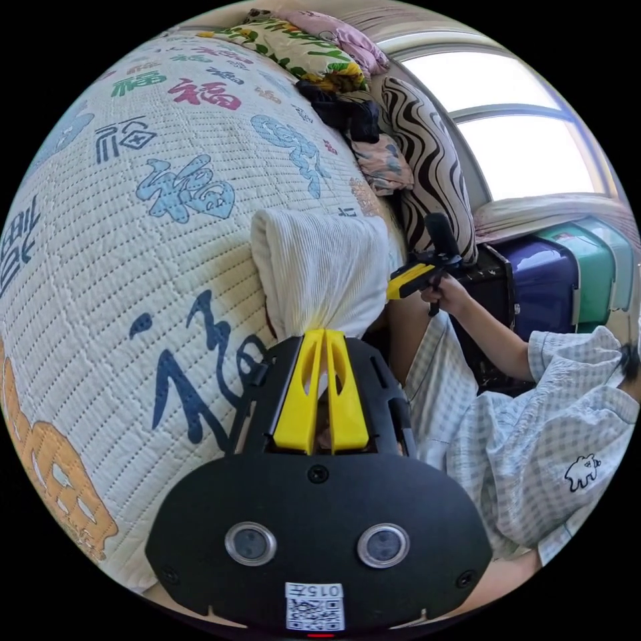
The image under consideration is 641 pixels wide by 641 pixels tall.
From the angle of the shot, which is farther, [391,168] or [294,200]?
[391,168]

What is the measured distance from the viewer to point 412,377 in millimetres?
425

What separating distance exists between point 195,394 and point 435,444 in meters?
0.401

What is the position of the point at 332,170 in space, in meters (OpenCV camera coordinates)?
(0.019, -0.361, 0.343)

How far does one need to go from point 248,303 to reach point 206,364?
0.070 meters

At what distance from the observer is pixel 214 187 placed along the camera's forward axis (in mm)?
144

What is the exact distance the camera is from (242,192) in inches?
6.70

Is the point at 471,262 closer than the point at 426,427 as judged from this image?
No

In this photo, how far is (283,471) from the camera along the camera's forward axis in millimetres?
46

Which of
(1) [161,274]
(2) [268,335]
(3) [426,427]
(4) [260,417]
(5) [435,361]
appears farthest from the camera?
(5) [435,361]

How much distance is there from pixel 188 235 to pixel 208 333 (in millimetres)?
91

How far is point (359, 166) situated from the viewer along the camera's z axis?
20.94 inches

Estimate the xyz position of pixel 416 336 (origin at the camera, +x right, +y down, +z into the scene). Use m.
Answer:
(0.254, 0.026, 0.472)

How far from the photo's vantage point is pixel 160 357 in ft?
0.347

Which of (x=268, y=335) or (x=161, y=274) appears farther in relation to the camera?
(x=268, y=335)

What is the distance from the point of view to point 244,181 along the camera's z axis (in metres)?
0.172

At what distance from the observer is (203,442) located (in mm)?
116

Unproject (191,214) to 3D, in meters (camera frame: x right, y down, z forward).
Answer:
(-0.123, -0.104, 0.129)

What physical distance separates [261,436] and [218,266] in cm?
15.2

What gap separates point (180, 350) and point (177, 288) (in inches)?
1.96

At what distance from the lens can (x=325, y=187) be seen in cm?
29.9

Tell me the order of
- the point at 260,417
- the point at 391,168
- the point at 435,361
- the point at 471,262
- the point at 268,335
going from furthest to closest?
the point at 471,262 > the point at 391,168 > the point at 435,361 > the point at 268,335 > the point at 260,417

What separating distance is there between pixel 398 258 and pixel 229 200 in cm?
54.6
